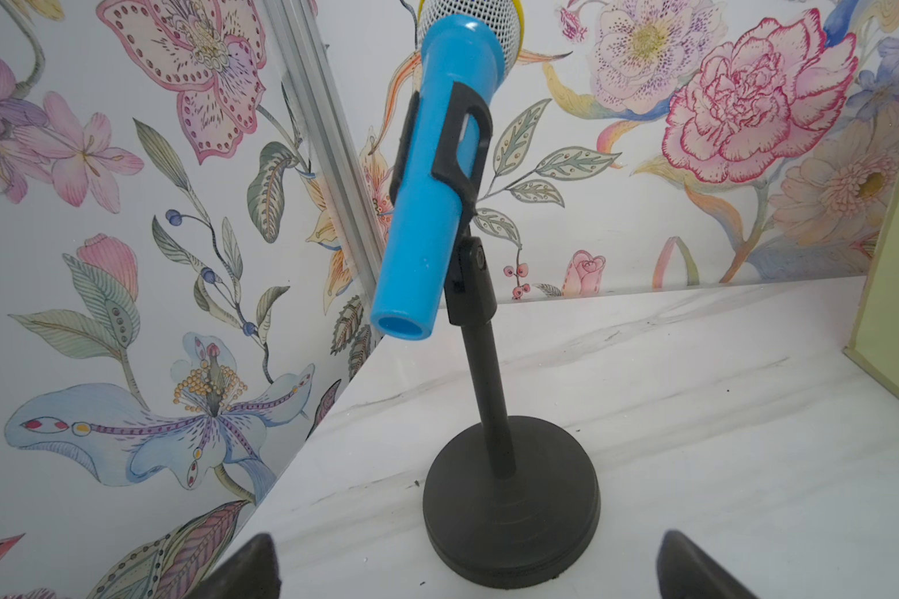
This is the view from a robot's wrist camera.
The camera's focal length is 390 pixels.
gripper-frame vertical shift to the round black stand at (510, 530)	0.108 meters down.
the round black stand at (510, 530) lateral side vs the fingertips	Right.
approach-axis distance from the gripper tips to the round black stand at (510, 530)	0.092 meters.
